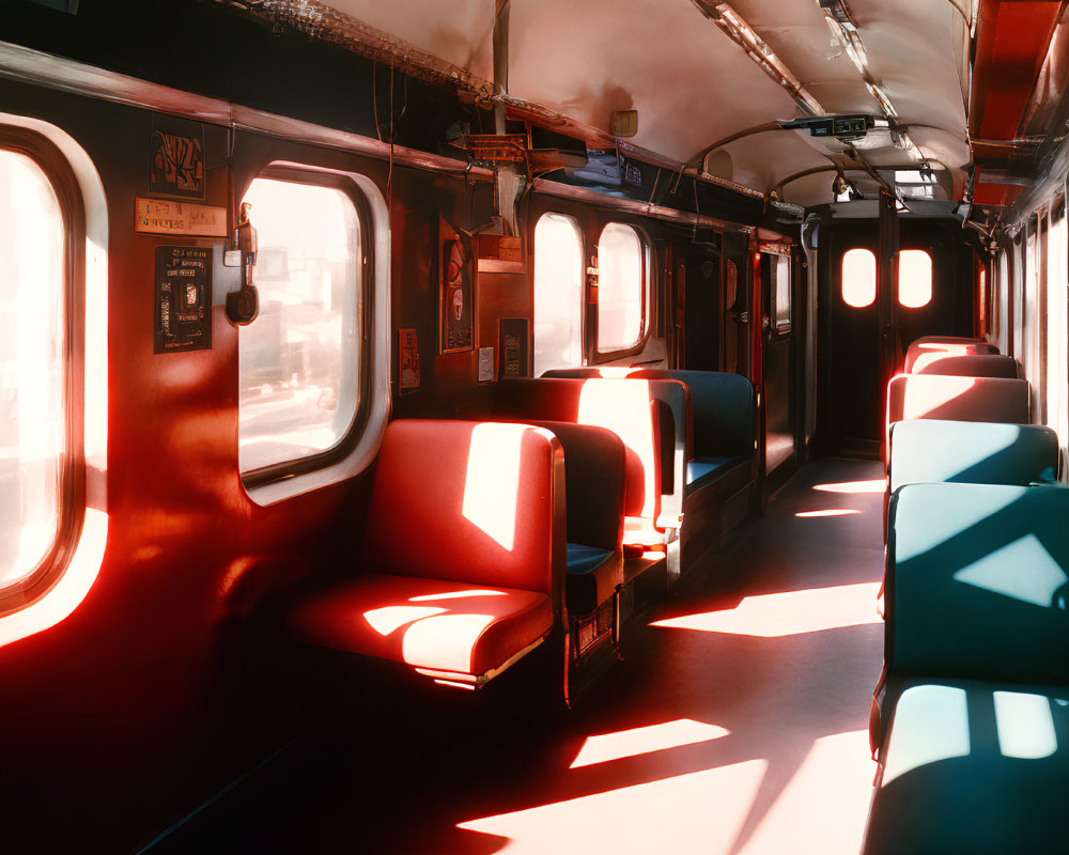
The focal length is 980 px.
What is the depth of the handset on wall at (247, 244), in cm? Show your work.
Opposite edges: (243, 202), (242, 325)
True span: about 35.1 cm
Apparent span = sqrt((243 - 242)^2 + (325 - 202)^2) = 123 px
Depth = focal length * true span / apparent span = 980 * 35.1 / 123 = 279.7 cm
